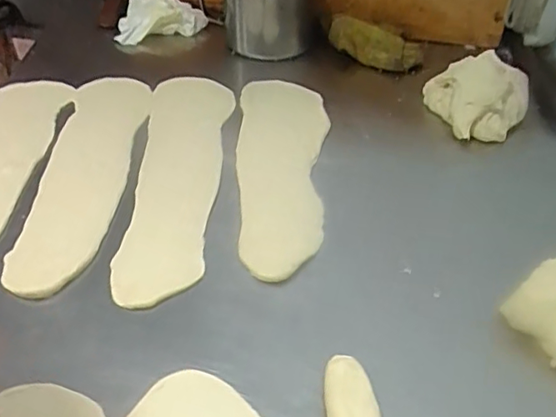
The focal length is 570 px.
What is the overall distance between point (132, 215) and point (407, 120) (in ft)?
1.216

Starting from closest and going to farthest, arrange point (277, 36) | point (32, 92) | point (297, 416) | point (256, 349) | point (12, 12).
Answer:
point (297, 416) → point (256, 349) → point (32, 92) → point (277, 36) → point (12, 12)

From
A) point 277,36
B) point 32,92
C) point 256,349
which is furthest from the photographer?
point 277,36

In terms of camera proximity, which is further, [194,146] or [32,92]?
[32,92]

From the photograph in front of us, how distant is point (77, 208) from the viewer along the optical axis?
0.590 metres

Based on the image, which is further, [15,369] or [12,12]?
[12,12]

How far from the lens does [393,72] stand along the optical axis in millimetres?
847

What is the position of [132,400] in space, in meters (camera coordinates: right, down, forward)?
(-0.107, 0.142, 0.425)

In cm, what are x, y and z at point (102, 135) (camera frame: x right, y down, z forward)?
(-21.1, -8.8, 69.7)

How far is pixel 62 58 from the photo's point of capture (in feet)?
3.968

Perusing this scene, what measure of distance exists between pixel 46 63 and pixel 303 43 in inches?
25.68

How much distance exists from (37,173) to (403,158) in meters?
0.437

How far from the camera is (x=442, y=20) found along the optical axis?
901 millimetres

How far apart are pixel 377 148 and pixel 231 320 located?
342mm

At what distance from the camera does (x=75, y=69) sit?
46.96 inches

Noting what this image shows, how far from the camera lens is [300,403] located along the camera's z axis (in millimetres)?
419

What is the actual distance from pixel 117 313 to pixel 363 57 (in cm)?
52.5

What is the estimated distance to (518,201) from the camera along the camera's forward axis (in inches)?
27.36

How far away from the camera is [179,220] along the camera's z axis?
1.878 feet

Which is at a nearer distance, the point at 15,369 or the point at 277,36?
the point at 15,369

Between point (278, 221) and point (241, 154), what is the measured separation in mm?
122

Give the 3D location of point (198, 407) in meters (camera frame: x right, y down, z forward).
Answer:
(-0.057, 0.145, 0.417)

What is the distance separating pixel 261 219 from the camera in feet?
1.878
